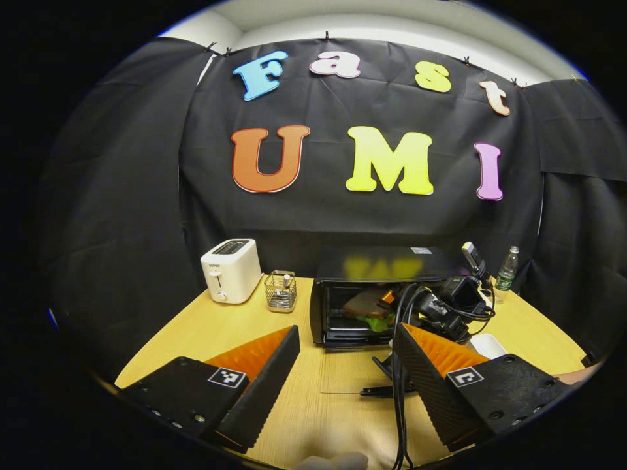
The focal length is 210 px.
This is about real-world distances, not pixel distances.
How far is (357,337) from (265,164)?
26.40 inches

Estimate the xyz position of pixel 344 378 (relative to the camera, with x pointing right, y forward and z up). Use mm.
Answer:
(42, 290, -293)

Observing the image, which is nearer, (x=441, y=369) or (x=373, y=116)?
(x=441, y=369)

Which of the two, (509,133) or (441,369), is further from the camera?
(509,133)

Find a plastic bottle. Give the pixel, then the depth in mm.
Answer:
(507, 269), 390 mm

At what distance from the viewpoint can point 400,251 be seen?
461 millimetres

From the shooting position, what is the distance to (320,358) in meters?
0.344

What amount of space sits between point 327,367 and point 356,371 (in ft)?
0.184

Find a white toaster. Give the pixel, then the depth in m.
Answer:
[231,269], 0.497 m

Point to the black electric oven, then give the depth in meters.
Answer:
(332, 294), 0.365 meters

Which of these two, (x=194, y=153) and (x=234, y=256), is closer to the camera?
(x=234, y=256)

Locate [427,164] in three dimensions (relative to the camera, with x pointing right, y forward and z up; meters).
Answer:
(0.409, 0.645, 0.306)

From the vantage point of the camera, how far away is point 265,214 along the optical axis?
72.6 centimetres

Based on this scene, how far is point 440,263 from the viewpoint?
0.373m

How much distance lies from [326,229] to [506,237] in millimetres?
806

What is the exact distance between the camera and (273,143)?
68.2 centimetres

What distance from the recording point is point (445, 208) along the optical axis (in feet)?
2.130

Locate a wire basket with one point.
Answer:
(280, 290)

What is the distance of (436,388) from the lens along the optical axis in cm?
5.7

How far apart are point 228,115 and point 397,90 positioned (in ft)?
2.242

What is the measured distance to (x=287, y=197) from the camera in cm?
71.0
